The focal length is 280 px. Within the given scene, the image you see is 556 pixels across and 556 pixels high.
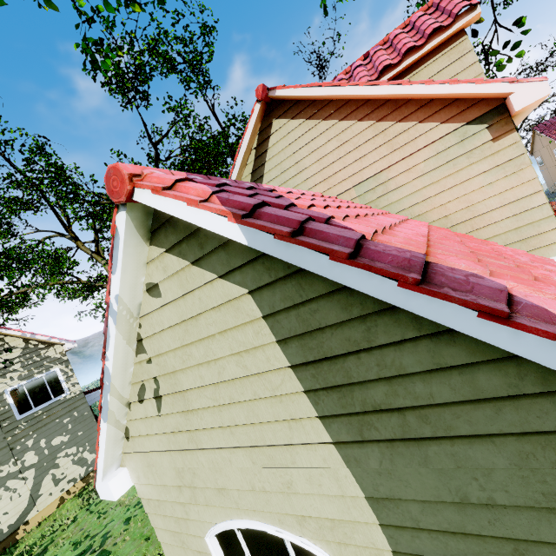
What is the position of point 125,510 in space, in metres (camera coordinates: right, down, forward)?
(-5.21, 7.93, 9.49)

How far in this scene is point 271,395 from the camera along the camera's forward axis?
2652mm

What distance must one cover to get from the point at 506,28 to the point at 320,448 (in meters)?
11.1

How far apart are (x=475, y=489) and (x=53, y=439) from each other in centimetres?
1652

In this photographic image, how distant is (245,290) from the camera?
99.7 inches

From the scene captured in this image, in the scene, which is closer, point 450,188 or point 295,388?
point 295,388

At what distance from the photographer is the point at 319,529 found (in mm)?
2713

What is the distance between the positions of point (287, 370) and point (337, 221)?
141cm

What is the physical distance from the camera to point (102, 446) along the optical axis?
3.95 metres

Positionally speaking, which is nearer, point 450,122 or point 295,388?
point 295,388

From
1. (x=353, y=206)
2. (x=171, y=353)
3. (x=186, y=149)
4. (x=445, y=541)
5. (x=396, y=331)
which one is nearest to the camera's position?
(x=396, y=331)

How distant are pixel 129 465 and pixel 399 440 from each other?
167 inches

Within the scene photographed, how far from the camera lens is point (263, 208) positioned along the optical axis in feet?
7.08

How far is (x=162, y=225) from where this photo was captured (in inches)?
113

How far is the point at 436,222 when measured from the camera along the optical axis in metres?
6.00

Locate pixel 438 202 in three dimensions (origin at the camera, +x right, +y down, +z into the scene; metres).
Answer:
(3.40, -1.60, 5.90)

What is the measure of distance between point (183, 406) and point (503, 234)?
6.47 meters

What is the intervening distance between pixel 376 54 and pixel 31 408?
18129 millimetres

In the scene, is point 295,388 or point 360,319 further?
point 295,388

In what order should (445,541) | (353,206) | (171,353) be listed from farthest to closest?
1. (353,206)
2. (171,353)
3. (445,541)

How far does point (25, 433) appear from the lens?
38.7 ft

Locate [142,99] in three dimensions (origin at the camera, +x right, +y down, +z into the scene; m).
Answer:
(-7.37, -9.74, 15.16)

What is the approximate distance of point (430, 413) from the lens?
6.56ft
